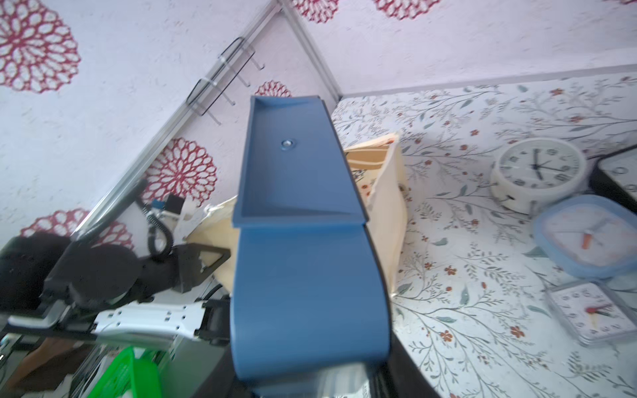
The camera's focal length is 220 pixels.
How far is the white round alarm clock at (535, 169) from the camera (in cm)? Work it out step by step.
Physical span ~ 10.6 cm
Edges: (521, 140), (552, 202)
Apparent span = sqrt((552 - 521)**2 + (202 - 140)**2) = 69 px
Depth = focal length * physical span / apparent span = 220 * 10.6 / 69 = 33.8 cm
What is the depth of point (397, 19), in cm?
57.5
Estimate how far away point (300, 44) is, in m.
0.792
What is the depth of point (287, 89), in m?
0.803
